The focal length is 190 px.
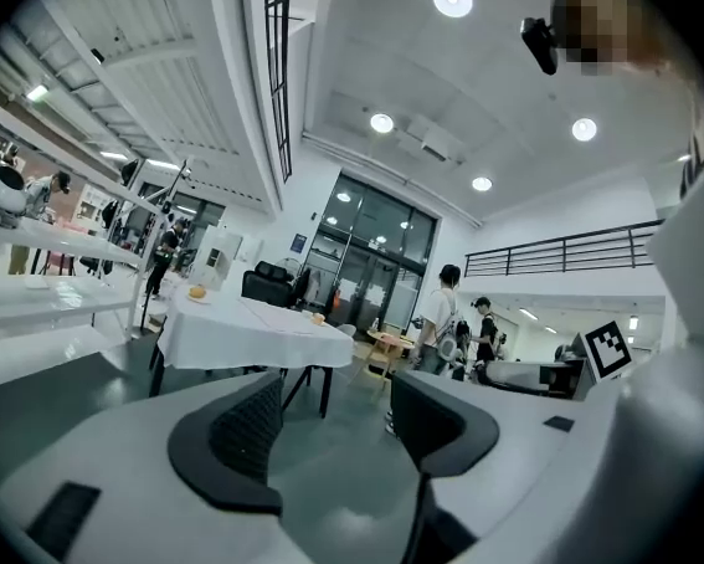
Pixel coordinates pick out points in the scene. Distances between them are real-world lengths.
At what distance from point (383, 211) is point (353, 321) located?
340.4cm

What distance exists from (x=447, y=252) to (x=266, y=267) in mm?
5602

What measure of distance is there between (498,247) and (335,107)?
603.2 cm

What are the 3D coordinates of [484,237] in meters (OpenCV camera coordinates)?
(4.402, -1.428, 5.448)

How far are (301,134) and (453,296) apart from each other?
5.309m

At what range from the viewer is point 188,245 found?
12.570ft

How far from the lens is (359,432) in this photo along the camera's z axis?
1.306m

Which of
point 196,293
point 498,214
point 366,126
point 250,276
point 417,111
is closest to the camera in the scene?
point 196,293

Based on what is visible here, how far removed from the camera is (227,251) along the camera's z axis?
12.109ft

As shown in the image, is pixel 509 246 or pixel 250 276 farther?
pixel 509 246

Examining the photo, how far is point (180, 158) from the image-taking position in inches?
92.12

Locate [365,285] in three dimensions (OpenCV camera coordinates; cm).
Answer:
(39.0, 8.9, 531.6)

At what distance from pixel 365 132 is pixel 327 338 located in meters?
5.638

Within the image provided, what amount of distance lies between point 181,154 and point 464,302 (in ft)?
26.990

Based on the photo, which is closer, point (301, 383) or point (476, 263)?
point (301, 383)

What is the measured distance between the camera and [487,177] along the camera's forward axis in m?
3.982

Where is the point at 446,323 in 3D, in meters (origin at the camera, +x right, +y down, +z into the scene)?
(0.781, 0.344, 1.457)

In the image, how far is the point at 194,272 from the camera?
343.2 cm

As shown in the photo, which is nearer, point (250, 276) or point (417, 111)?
point (250, 276)

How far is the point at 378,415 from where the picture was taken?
1.663 meters

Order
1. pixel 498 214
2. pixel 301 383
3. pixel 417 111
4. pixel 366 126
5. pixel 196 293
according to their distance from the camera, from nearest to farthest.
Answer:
pixel 196 293 → pixel 301 383 → pixel 417 111 → pixel 366 126 → pixel 498 214

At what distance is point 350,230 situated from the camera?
5212 millimetres

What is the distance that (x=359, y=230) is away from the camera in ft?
17.382
